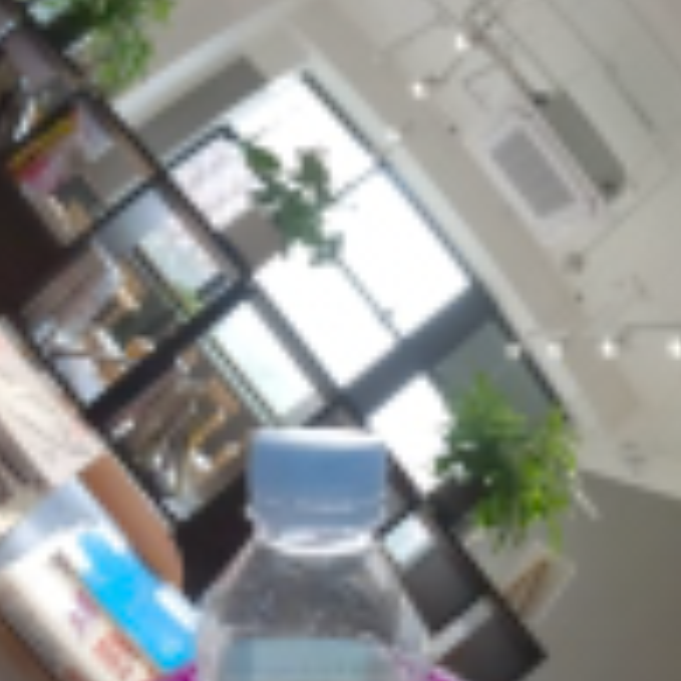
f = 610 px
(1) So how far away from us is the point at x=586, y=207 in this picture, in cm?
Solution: Around 333.1cm
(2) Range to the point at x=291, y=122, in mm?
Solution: Around 6172mm
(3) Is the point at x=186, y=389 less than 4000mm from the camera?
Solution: Yes
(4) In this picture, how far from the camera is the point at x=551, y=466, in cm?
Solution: Around 181.4cm
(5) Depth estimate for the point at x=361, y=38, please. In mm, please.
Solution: Around 5816mm
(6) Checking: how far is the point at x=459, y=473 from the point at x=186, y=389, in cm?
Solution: Around 86.7cm
